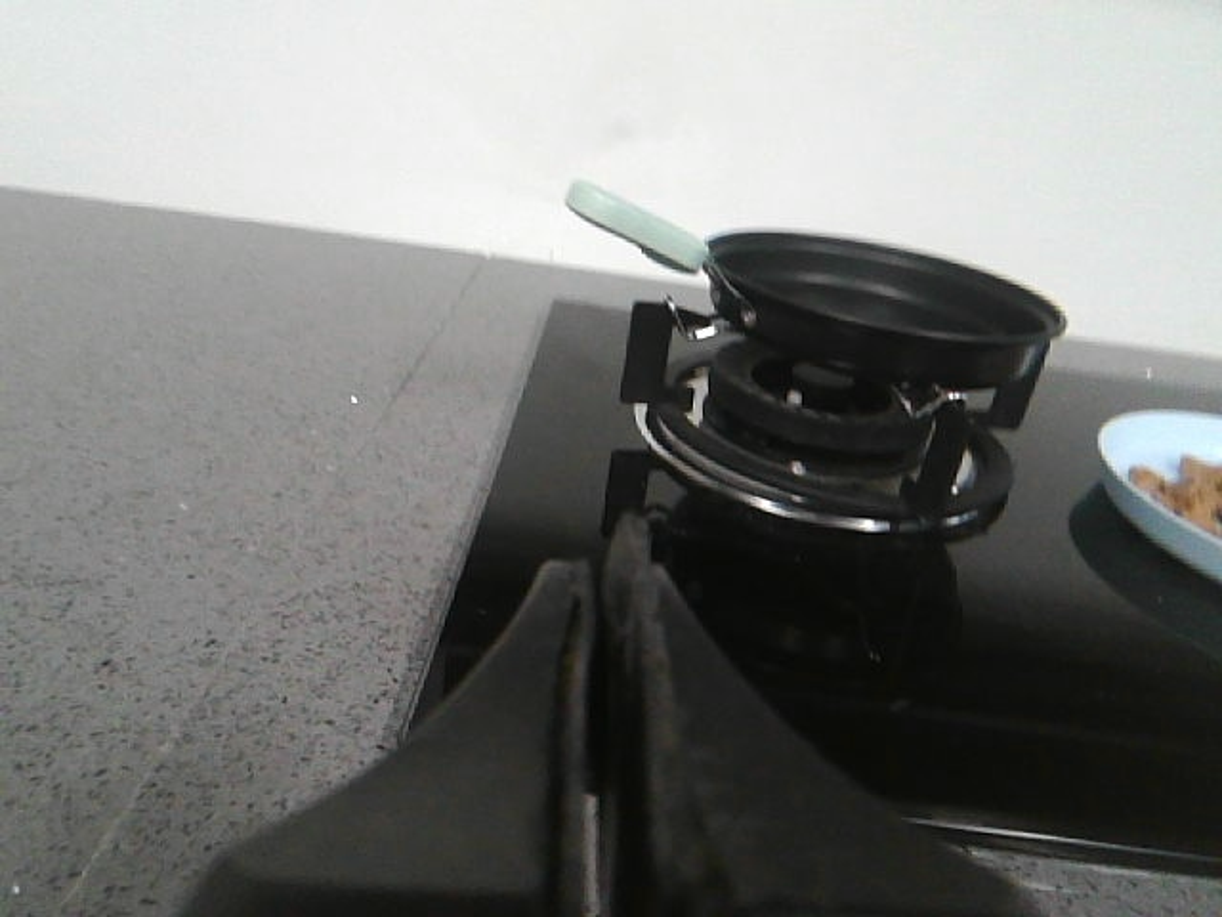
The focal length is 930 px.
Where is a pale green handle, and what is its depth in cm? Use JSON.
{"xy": [669, 243], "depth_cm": 37.2}
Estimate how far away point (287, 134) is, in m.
0.686
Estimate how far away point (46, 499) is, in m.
0.349
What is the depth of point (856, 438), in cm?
40.9
